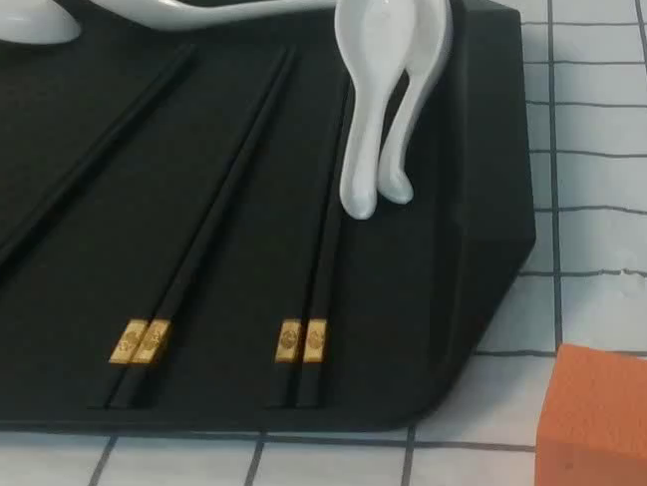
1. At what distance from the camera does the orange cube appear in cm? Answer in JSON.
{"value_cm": 22.5}
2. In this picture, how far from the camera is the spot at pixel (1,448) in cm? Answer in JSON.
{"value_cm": 28.8}
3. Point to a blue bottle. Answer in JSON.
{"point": null}
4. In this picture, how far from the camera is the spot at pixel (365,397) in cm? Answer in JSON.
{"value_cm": 28.2}
